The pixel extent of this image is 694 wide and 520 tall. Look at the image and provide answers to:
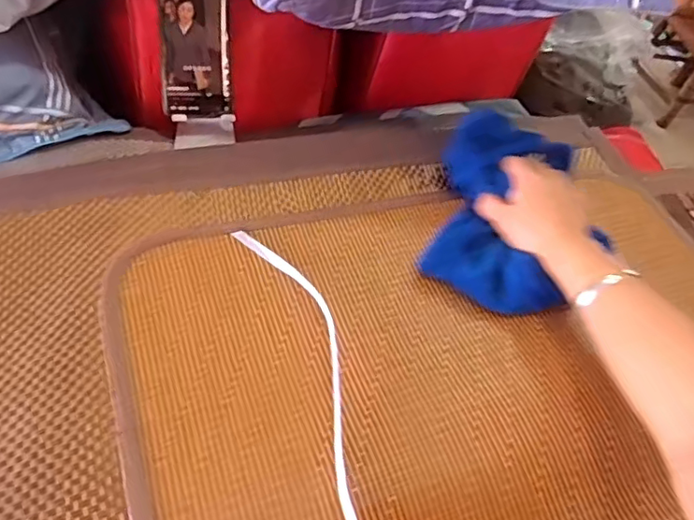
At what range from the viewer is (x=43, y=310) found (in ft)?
1.531

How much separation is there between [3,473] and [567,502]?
1.301ft

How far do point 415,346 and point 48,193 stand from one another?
358mm

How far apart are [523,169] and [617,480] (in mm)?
288

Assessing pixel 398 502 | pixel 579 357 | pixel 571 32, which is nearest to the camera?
pixel 398 502

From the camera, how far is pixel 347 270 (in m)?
0.526

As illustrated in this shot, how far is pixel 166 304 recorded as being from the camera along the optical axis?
18.47 inches

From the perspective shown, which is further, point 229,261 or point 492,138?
point 492,138

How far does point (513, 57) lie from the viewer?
856 millimetres

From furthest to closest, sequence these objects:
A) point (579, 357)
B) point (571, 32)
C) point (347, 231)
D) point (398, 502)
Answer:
point (571, 32)
point (347, 231)
point (579, 357)
point (398, 502)

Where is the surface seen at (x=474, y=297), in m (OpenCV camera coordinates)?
(0.116, 0.034, 0.523)

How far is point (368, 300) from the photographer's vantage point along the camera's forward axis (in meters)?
0.511

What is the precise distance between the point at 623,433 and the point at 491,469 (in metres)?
0.118

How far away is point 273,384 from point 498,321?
211mm

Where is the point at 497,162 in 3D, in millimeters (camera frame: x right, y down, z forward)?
(150, -98, 574)

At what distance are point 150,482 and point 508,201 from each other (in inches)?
15.50

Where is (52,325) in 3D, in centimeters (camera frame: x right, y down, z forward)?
(-23.5, 5.2, 45.9)

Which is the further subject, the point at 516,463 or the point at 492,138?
the point at 492,138

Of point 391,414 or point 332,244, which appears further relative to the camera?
point 332,244

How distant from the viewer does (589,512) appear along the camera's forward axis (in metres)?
0.426

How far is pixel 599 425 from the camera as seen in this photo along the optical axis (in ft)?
1.494

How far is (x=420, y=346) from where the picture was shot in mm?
488

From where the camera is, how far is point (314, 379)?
45.2 cm
